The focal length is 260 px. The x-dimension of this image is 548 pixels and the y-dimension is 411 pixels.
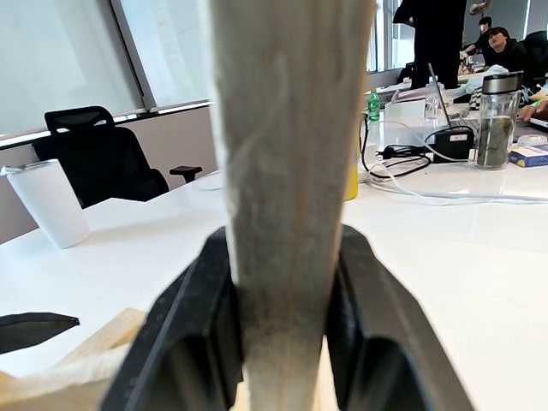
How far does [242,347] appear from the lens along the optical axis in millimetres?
69

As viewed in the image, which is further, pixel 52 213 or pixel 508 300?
pixel 52 213

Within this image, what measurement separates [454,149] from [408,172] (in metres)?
0.12

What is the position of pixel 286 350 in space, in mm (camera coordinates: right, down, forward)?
(2, 36, 70)

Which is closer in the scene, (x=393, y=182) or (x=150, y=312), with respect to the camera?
(x=150, y=312)

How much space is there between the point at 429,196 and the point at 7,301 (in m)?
0.73

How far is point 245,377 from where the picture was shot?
7.6cm

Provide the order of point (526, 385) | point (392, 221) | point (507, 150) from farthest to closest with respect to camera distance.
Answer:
point (507, 150) → point (392, 221) → point (526, 385)

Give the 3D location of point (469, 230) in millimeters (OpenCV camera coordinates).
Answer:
(269, 19, 367)

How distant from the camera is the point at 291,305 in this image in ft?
0.20

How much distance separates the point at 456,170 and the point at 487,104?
13.6 centimetres

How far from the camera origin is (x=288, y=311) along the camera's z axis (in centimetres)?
6.3

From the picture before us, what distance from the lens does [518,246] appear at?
32.0cm

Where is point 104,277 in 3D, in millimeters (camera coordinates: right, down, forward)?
(-281, 97, 418)

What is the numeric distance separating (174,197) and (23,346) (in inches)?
24.10

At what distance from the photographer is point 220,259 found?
65 mm

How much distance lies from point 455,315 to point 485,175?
0.41 metres

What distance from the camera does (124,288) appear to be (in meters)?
0.38

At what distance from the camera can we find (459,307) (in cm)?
25.5

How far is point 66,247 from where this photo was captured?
0.54 meters

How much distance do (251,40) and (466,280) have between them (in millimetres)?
336

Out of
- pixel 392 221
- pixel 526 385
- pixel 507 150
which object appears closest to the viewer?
pixel 526 385

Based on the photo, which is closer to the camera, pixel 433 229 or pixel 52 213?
pixel 433 229
